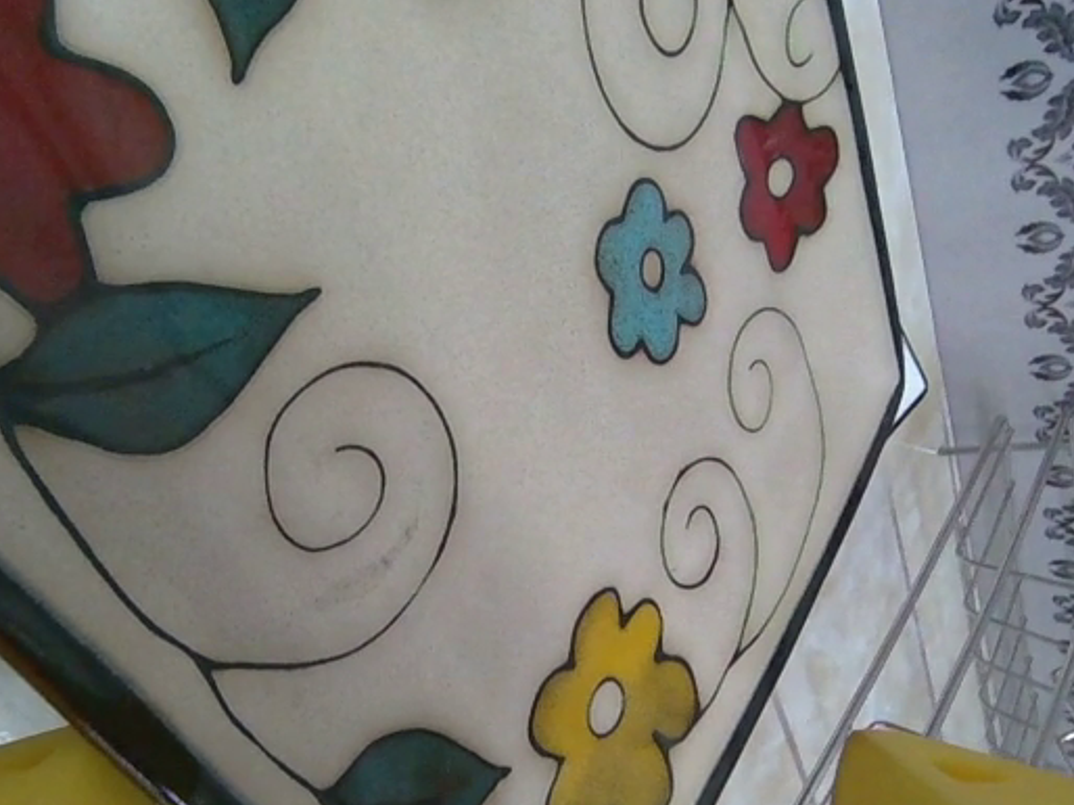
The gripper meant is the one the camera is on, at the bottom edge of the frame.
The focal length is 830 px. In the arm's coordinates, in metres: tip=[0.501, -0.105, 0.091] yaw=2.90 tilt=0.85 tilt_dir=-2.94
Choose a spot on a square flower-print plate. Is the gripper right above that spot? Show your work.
Square flower-print plate: at (368, 356)
Going straight down, the gripper lands at: (349, 696)
Error right in the image ≈ 0.007 m
Error up in the image ≈ 0.046 m
Image right, in the arm's axes = (cos(yaw), sin(yaw)) = (cos(2.90), sin(2.90)) = (-0.971, 0.239)
Image up, in the arm's axes = (-sin(yaw), cos(yaw)) = (-0.239, -0.971)
Move = error right * image right + error up * image up = 0.007 * (-0.971, 0.239) + 0.046 * (-0.239, -0.971) = (-0.018, -0.043) m
Target = tip + move = (0.501, -0.105) + (-0.018, -0.043) = (0.483, -0.148) m
Length of the move = sqrt((-0.018)^2 + (-0.043)^2) = 0.047 m
Lined up (within 0.02 m)? 0.047 >= 0.02, so no
